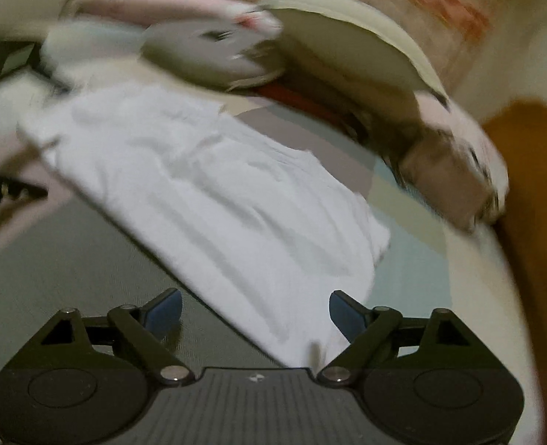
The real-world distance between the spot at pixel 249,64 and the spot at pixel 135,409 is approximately 57 cm.
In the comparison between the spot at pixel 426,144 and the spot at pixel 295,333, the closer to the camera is the spot at pixel 295,333.
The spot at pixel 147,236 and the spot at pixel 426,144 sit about 56 cm from each other.
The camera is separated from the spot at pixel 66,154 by 21 cm.
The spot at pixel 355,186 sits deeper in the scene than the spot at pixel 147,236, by 21 cm.
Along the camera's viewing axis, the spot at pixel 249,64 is 48 cm out.
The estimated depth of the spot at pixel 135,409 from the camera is 4 cm.
